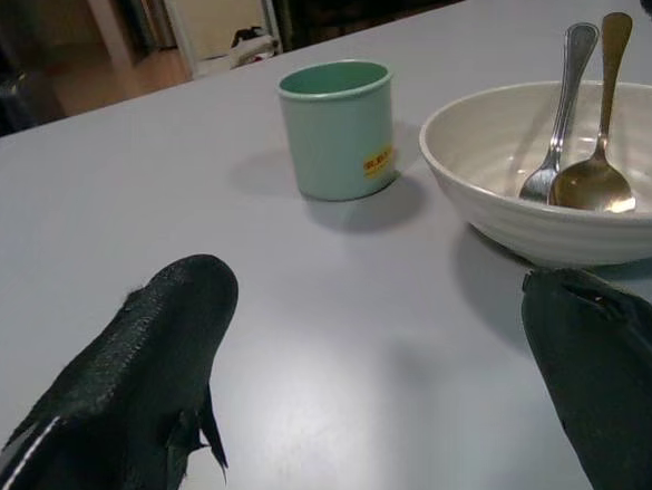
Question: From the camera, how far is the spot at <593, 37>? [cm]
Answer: I'd estimate 24.7 cm.

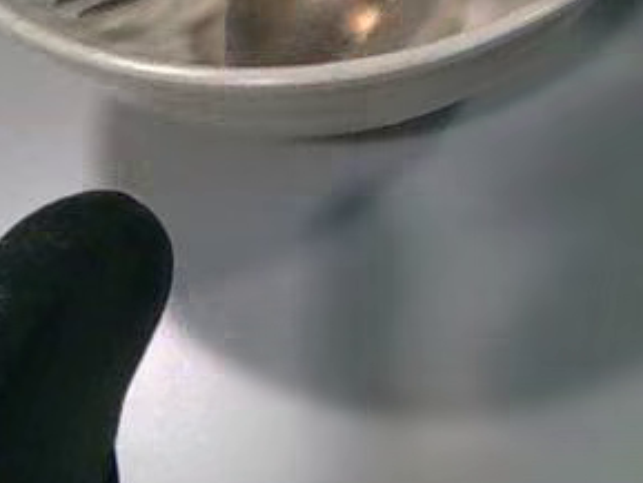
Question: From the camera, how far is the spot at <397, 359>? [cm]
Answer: I'd estimate 19.6 cm.

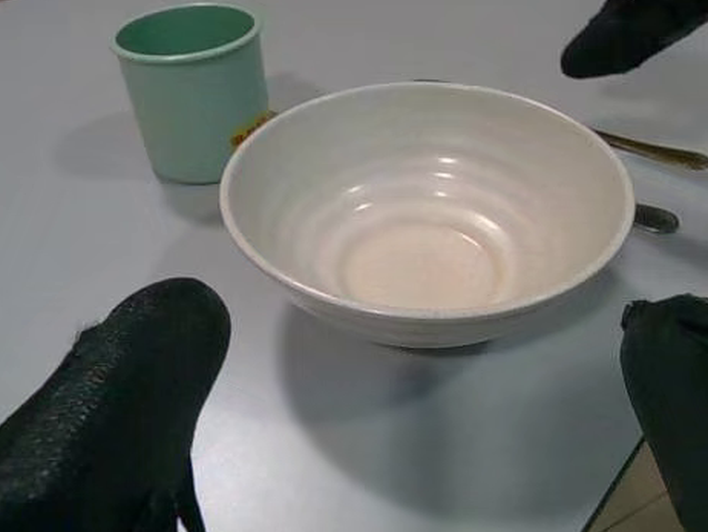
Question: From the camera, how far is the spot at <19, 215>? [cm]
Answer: I'd estimate 34.8 cm.

